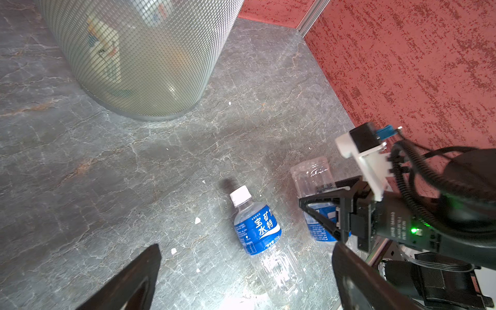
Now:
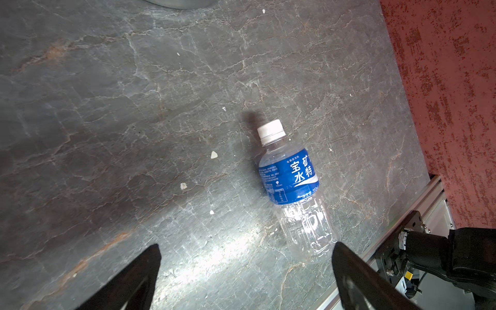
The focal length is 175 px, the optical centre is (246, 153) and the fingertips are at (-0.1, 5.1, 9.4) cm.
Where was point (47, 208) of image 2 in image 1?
[70, 286]
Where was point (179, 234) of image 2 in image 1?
[171, 294]
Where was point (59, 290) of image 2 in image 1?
out of view
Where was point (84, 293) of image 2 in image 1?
out of view
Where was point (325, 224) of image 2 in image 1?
[289, 267]
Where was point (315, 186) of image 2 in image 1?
[276, 235]
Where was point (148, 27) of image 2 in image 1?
[145, 135]
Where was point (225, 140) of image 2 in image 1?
[206, 206]
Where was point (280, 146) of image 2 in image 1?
[248, 206]
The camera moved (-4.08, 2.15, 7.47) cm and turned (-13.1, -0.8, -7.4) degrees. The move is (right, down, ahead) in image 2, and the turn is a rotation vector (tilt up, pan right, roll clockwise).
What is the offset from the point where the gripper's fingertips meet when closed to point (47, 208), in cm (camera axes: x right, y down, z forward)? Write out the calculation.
In image 1: (70, 286)
Lens distortion: small
Without the rotation = (70, 286) rotated by (13.1, 0.8, 7.4) degrees = (83, 211)
Disparity in x = 83 - 47 = 36 px
Pixels from centre = 83 - 246 = -163 px
Depth = (focal length · move right - pixels from centre · move ahead) / disparity = (175 · (-4.08) - (-163) · 7.47) / 36 = (-714 - (-1217.61)) / 36 = 503.61 / 36 = 14.0 cm
Right of the camera ≈ -16.0 cm
Down from the camera ≈ 4.2 cm
From the fingertips = (right, down, depth) - fingertips = (-16.0, 4.2, 14.0) - (-0.1, 5.1, 9.4) = (-15.9, -0.9, 4.6) cm
Between the fingers? no
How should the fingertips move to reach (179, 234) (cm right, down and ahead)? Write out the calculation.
In image 1: (171, 294)
Lens distortion: small
Without the rotation = (171, 294) rotated by (13.1, 0.8, 7.4) degrees = (171, 228)
Disparity in x = 171 - 179 = -8 px, too small to triangulate
Estimated depth ≈ 18.5 cm
Right of the camera ≈ -7.1 cm
Down from the camera ≈ 8.0 cm
From the fingertips = (right, down, depth) - fingertips = (-7.1, 8.0, 18.5) - (-0.1, 5.1, 9.4) = (-7.0, 2.9, 9.1) cm
Between the fingers? no
